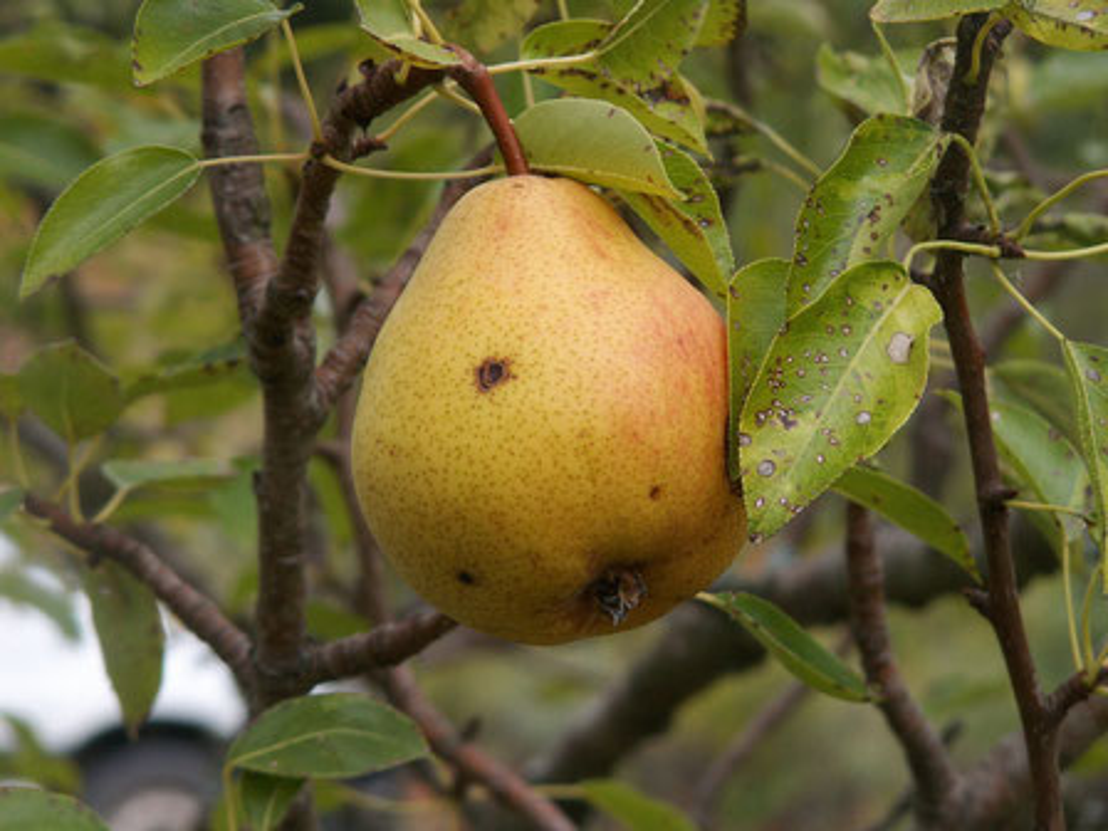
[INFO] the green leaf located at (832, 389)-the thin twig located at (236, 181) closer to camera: the green leaf
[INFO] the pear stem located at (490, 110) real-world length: 2.8 cm
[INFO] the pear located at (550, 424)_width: 6.8 cm
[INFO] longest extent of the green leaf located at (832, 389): 5.4 cm
